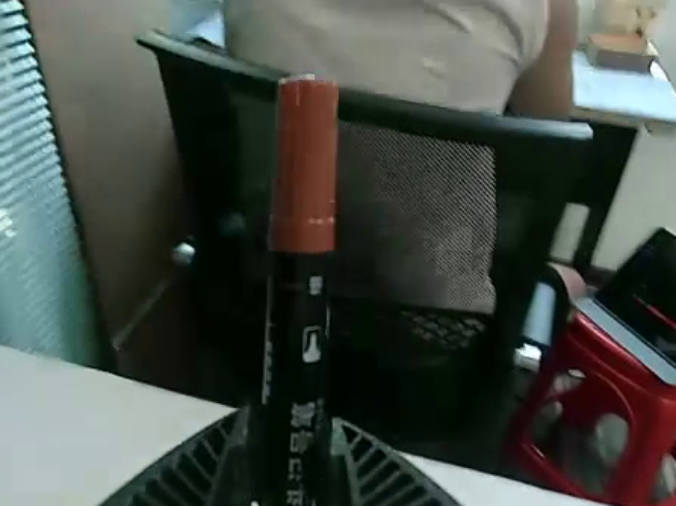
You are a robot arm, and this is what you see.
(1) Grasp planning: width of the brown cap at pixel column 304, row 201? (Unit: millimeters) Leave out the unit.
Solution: 11
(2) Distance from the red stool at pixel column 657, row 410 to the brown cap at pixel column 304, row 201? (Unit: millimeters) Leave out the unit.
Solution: 1132
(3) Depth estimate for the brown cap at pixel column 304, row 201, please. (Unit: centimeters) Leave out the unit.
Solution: 12.8
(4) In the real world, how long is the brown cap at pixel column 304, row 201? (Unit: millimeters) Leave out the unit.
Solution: 31
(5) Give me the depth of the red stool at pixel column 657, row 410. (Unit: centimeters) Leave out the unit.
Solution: 110.5
